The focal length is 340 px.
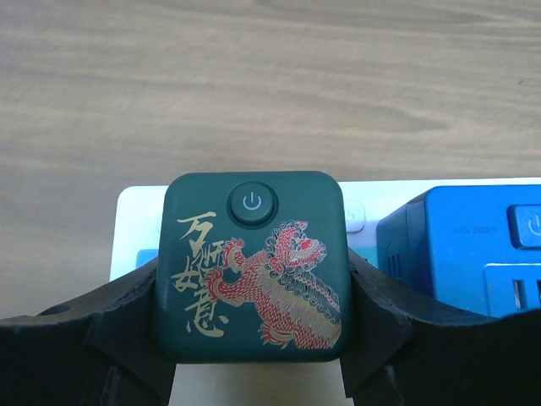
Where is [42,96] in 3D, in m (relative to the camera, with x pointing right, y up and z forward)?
(-0.138, 0.066, 0.198)

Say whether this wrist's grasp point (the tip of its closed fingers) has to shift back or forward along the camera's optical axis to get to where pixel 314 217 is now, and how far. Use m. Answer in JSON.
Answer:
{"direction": "back", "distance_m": 0.045}

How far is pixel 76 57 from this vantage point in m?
0.205

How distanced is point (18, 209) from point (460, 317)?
212 mm

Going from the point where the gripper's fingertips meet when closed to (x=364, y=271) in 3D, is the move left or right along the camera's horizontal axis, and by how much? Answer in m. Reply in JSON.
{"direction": "right", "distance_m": 0.034}

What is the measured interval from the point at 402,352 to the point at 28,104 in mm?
233

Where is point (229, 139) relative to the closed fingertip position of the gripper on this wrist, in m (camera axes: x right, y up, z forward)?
(-0.019, 0.057, 0.042)

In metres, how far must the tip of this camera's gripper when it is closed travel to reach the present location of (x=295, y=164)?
0.060

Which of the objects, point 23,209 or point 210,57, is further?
point 210,57

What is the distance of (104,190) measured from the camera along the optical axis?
0.184m

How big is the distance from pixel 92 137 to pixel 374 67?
6.80 inches

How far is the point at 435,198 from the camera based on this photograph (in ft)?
0.374

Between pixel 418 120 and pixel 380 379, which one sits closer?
pixel 380 379

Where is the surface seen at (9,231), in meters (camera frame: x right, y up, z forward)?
(-0.142, -0.014, 0.178)

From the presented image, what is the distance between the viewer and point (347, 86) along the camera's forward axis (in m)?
0.200

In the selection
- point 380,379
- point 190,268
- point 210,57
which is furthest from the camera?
point 210,57

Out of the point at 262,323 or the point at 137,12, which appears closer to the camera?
the point at 262,323

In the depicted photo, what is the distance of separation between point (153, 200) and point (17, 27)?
0.507 ft

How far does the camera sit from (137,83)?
7.86 inches

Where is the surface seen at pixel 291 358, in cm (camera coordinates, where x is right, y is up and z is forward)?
(0.5, -4.3, 9.4)

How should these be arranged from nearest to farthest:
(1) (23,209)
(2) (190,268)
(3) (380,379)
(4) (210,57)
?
(3) (380,379) < (2) (190,268) < (1) (23,209) < (4) (210,57)

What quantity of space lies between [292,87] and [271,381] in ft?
0.528

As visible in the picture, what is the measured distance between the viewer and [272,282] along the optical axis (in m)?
0.099

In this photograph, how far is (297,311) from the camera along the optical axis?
9.6 centimetres

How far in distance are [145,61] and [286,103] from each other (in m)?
0.091

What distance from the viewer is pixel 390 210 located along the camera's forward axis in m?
0.172

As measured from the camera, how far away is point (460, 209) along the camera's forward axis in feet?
0.368
